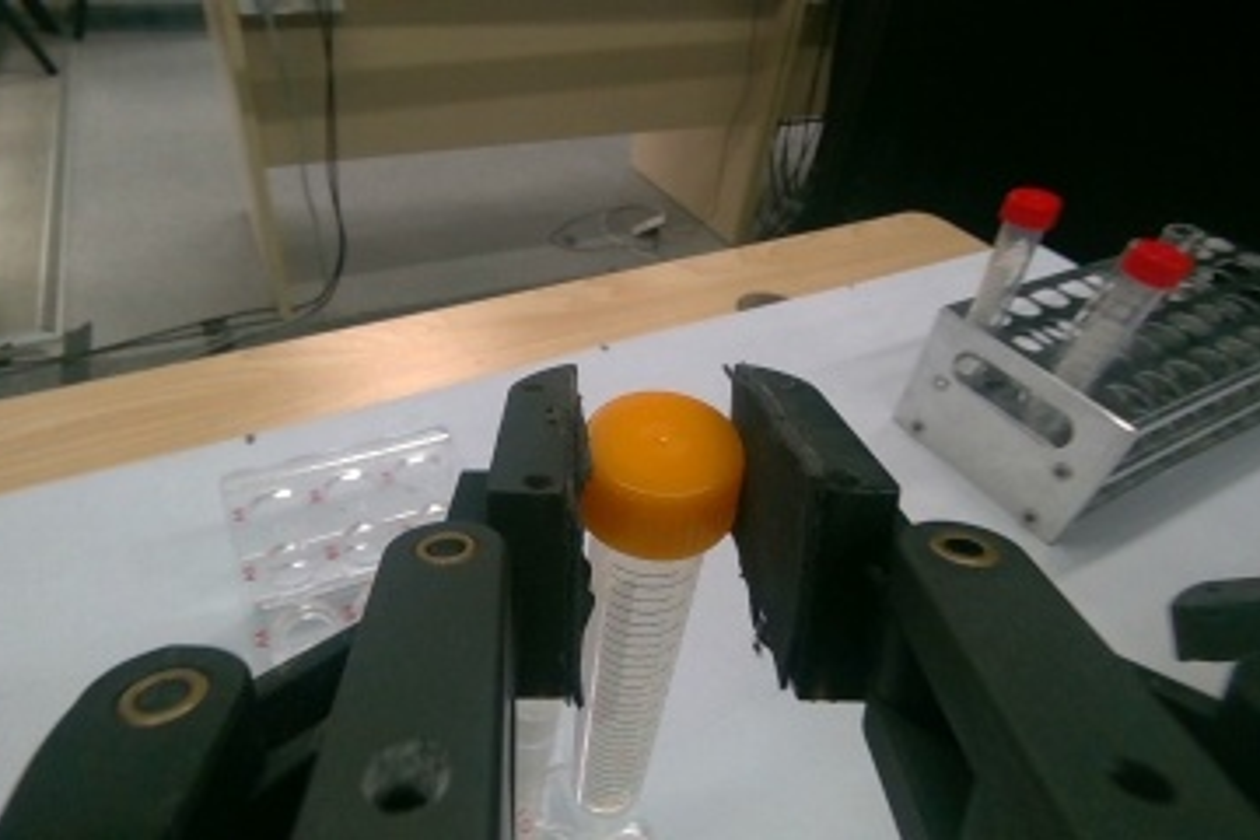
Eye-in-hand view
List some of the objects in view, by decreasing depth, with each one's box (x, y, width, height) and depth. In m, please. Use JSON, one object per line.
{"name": "red-capped test tube", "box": [966, 186, 94, 143], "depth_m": 0.330}
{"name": "red-capped test tube", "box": [1054, 238, 140, 154], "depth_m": 0.297}
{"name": "clear plastic blister pack", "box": [220, 427, 238, 238], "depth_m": 0.239}

